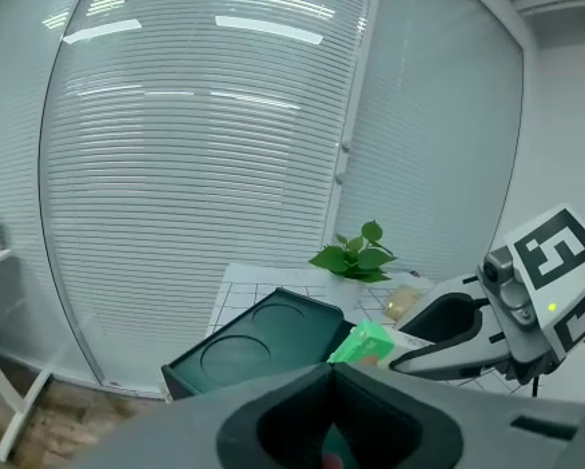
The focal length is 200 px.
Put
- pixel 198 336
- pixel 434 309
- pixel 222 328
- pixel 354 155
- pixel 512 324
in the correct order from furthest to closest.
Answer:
1. pixel 198 336
2. pixel 354 155
3. pixel 222 328
4. pixel 434 309
5. pixel 512 324

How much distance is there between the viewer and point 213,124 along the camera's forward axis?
1.929 feet

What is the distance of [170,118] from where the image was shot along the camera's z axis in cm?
56.2

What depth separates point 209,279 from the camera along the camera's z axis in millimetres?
695

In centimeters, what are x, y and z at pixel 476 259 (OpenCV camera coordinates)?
(105.2, 11.3, 87.0)

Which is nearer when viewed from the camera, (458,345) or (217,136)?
(458,345)

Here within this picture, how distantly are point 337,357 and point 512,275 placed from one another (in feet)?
0.545

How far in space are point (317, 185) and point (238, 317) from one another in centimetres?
50.9

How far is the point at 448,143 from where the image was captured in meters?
0.695

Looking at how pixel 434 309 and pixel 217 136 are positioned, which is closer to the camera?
pixel 434 309

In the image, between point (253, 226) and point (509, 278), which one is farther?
point (253, 226)

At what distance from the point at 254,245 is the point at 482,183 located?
1.134 meters

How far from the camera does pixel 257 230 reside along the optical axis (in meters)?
0.681

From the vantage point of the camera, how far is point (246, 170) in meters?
0.634

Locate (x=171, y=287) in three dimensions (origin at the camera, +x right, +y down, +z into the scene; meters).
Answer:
(-0.444, 0.180, 0.681)

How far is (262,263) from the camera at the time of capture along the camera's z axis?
70.9 centimetres

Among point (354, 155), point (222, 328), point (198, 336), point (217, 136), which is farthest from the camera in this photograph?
point (198, 336)

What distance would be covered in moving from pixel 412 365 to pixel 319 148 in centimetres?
65.0

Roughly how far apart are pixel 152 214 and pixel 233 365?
606 mm

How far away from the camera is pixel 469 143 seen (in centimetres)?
70.3

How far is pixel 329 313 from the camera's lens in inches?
12.74

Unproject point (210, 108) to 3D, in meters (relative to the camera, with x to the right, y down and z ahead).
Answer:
(-0.256, -0.384, 0.575)

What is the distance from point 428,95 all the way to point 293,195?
0.692m
